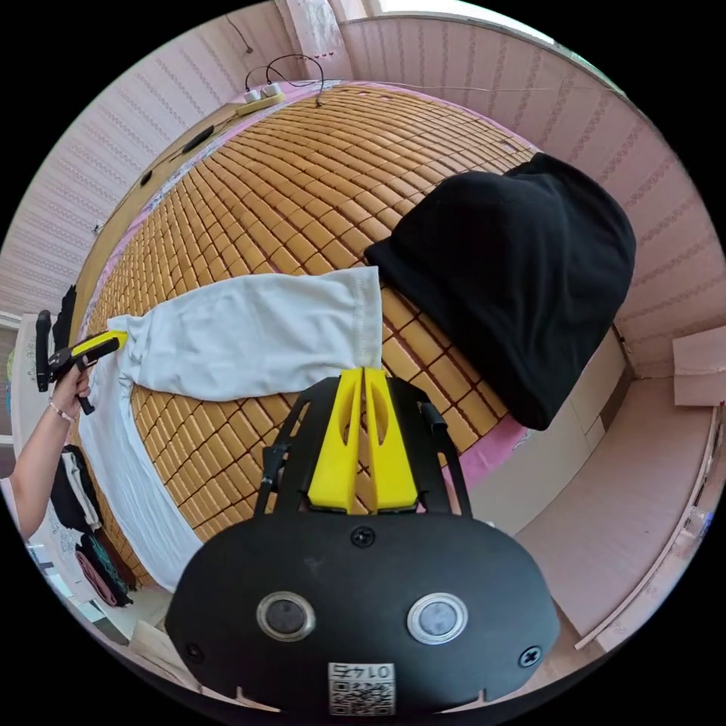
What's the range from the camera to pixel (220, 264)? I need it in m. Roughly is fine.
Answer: 0.28
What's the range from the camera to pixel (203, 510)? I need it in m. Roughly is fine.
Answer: 0.24
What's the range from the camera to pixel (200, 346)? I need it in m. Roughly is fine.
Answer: 0.25
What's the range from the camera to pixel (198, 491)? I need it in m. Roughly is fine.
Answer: 0.25
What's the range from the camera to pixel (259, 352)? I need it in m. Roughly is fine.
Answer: 0.24
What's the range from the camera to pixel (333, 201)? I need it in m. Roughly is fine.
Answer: 0.26
